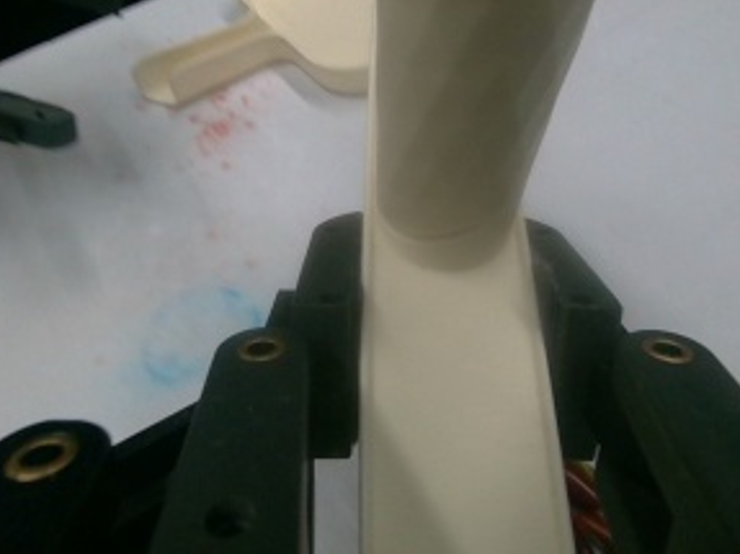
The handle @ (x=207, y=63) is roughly 2.9cm across.
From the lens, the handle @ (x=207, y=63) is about 31.8cm away.
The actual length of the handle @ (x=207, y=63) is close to 8.5cm.
